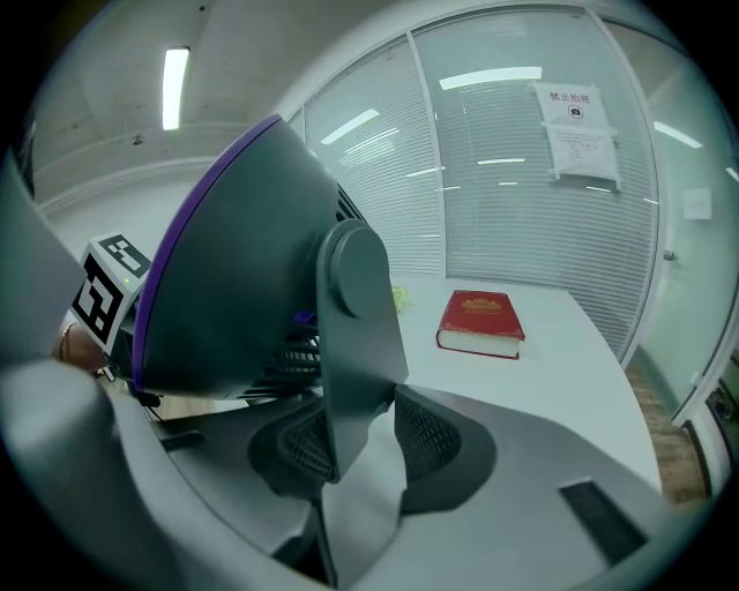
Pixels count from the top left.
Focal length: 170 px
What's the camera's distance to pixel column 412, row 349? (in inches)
14.7 inches.

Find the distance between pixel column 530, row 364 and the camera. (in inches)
10.2 inches.

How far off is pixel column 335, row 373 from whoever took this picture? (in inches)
2.8 inches.

